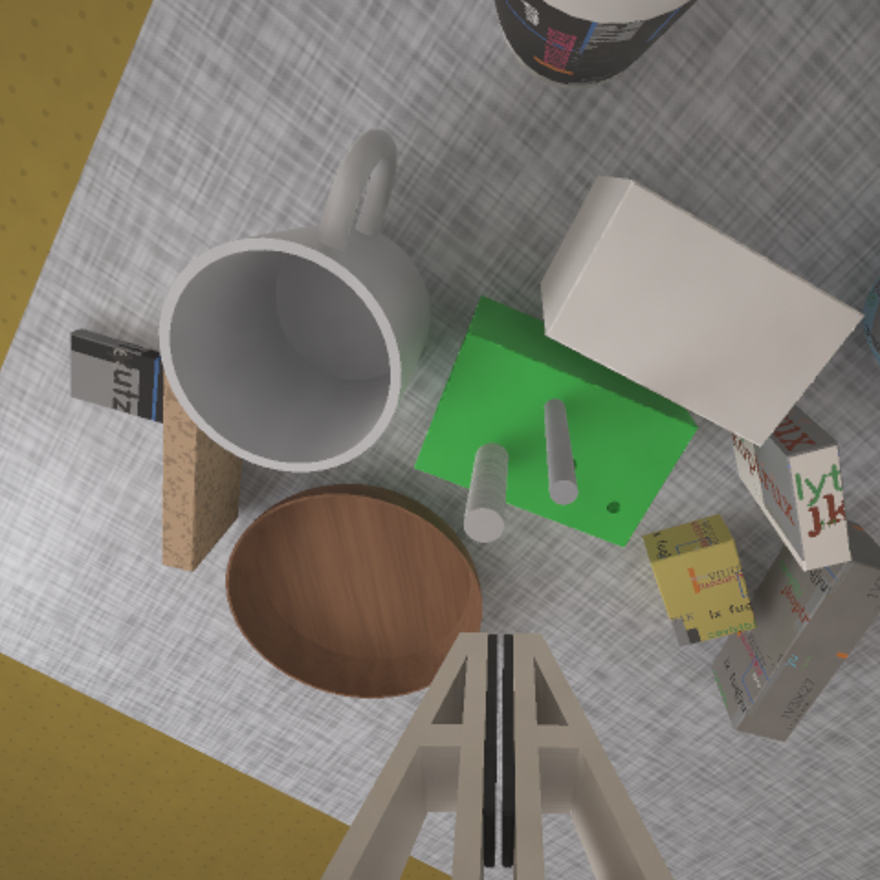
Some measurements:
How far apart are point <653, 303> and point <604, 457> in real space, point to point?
7 cm
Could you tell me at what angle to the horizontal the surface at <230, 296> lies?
88 degrees
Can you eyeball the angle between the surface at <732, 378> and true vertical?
90 degrees
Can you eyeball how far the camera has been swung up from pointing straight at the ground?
26 degrees
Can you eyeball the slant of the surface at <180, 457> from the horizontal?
0 degrees
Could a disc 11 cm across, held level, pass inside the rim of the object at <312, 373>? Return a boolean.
False
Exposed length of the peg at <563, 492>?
7 cm
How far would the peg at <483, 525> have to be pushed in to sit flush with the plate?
5 cm
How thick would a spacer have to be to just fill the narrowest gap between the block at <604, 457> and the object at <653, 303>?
1 cm
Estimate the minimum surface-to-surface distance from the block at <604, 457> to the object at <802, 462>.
3 cm
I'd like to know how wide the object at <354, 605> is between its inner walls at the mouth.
15 cm
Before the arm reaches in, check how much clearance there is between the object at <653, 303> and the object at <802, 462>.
2 cm
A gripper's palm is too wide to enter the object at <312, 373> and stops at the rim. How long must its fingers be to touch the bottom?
9 cm
